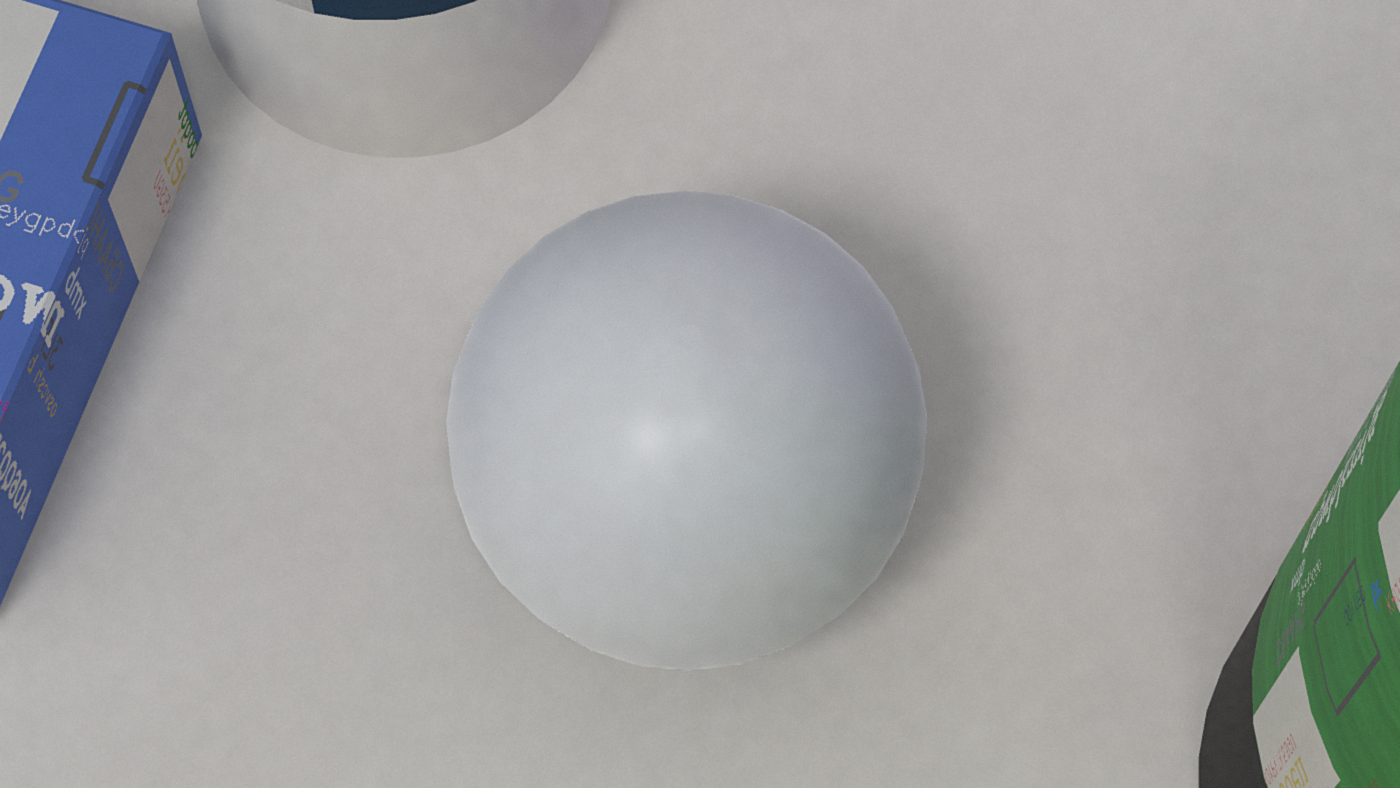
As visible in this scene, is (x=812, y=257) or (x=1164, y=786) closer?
(x=812, y=257)

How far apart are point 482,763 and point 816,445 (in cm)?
7.2

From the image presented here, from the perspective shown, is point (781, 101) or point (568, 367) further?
point (781, 101)

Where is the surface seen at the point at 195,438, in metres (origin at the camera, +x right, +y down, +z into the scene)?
(-0.068, 0.006, 0.419)

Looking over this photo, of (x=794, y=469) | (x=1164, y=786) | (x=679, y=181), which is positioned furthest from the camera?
(x=679, y=181)

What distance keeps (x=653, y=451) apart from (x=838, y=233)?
8.2cm

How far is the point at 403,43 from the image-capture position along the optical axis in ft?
1.328

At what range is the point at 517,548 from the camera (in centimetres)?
37.1

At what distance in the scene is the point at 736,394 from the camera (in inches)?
14.15

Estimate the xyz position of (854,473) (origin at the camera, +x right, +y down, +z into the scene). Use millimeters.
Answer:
(18, 9, 367)

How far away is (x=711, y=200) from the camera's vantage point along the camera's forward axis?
0.379 meters

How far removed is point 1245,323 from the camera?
1.403 ft

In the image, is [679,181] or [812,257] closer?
[812,257]

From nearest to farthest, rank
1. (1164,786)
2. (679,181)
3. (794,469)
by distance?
1. (794,469)
2. (1164,786)
3. (679,181)

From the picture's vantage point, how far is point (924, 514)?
0.417 metres

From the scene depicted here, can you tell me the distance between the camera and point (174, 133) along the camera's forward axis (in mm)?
422

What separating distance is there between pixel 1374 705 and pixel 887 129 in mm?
148

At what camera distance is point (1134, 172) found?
17.17 inches

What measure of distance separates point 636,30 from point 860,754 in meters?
0.111

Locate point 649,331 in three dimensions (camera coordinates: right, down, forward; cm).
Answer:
(-0.6, -0.7, 36.1)

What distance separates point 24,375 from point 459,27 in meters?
0.072

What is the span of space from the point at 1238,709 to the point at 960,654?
0.150 feet

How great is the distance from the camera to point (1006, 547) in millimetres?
415
